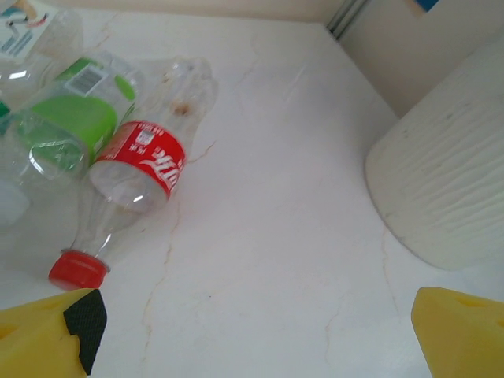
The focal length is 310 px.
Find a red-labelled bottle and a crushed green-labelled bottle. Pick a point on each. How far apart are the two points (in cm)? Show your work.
Red-labelled bottle: pixel (138, 177), depth ≈ 21.6 cm
Crushed green-labelled bottle: pixel (75, 118), depth ≈ 21.9 cm
Gap in the image plane ≈ 6.3 cm
Depth gap = 21.9 - 21.6 = 0.3 cm
Straight-line distance = sqrt(gap in the image plane^2 + depth gap^2) = sqrt(6.3^2 + 0.3^2) = 6.3 cm
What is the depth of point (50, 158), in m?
0.21
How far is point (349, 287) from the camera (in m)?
0.33
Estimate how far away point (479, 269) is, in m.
0.45
